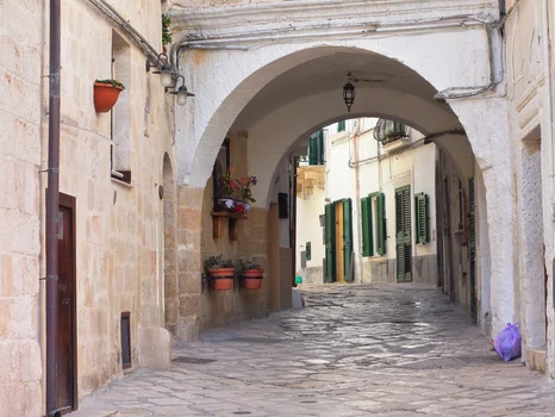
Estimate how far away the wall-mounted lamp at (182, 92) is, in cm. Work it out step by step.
Endpoints: (176, 75), (192, 97)
Actual size ≈ 30.3 cm
Size in the image = sqrt((192 - 176)^2 + (97 - 75)^2) = 27 px
Focal length ≈ 1130 px
Depth = focal length * actual size / size in the image = 1130 * 30.3 / 27 = 1268.1 cm
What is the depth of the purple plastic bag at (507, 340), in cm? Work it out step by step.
Endpoints: (507, 323), (507, 361)
Actual size ≈ 38.7 cm
Size in the image = 361 - 323 = 38 px
Depth = focal length * actual size / size in the image = 1130 * 38.7 / 38 = 1150.8 cm
